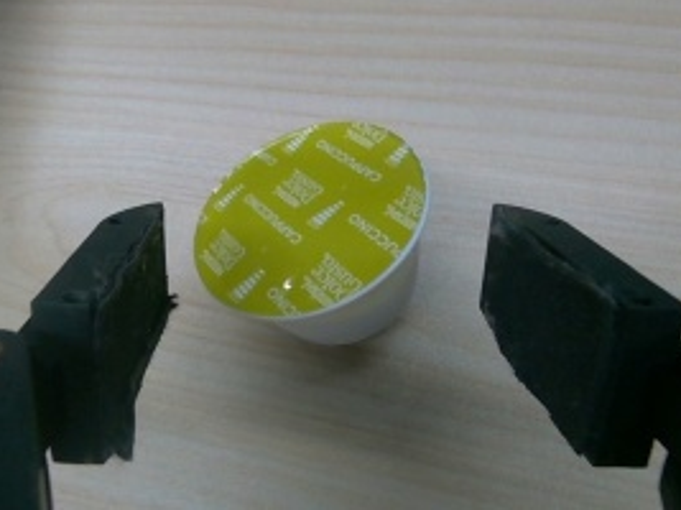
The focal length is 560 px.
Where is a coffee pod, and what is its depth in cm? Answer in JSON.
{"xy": [317, 235], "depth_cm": 9.8}
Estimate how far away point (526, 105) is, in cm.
16.1
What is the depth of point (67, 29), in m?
0.198
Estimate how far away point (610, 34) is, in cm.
16.8
